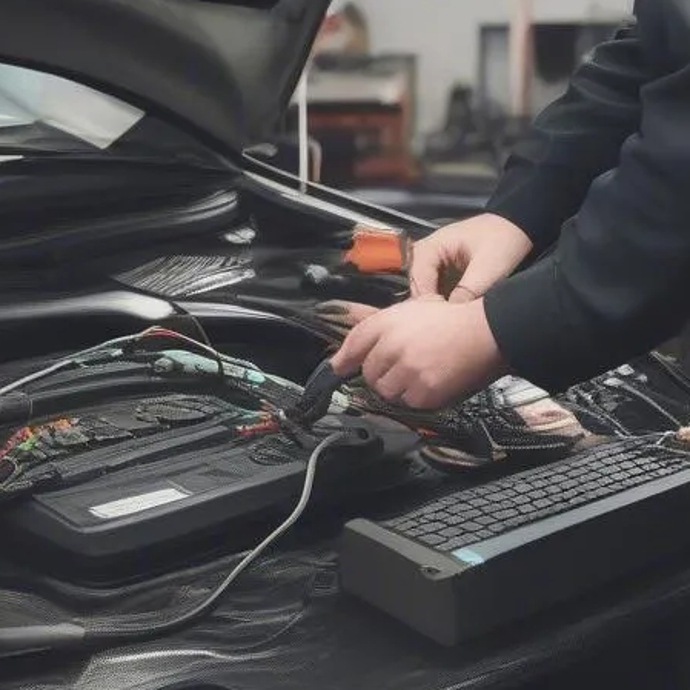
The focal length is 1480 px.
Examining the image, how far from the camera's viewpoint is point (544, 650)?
43.6 inches

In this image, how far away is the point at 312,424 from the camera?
133 centimetres

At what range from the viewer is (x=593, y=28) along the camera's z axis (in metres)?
5.35

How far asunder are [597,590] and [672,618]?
61mm

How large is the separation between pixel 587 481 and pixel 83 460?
1.40ft

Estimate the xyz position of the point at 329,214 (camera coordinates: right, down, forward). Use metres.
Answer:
(-0.02, -0.17, 1.95)

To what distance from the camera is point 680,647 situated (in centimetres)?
124

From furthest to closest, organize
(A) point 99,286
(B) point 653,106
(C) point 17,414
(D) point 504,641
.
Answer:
1. (A) point 99,286
2. (C) point 17,414
3. (D) point 504,641
4. (B) point 653,106

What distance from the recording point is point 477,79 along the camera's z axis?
5911 mm

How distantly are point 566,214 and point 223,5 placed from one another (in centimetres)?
68

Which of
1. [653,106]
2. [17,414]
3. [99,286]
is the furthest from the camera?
[99,286]

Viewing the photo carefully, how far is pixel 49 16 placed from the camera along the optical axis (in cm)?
177

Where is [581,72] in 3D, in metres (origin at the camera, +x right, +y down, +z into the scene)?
(0.22, -0.25, 1.37)

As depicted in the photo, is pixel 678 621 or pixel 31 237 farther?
pixel 31 237

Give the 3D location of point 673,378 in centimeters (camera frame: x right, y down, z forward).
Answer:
(35, 3, 160)

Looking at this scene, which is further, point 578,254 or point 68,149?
point 68,149

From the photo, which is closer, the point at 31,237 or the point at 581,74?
the point at 581,74

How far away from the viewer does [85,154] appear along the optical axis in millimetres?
1918

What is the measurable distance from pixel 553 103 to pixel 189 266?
0.59 meters

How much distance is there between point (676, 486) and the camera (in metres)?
1.28

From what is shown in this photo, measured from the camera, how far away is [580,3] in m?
5.53

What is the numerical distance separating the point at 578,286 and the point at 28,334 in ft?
2.63

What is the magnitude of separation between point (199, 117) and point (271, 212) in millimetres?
166
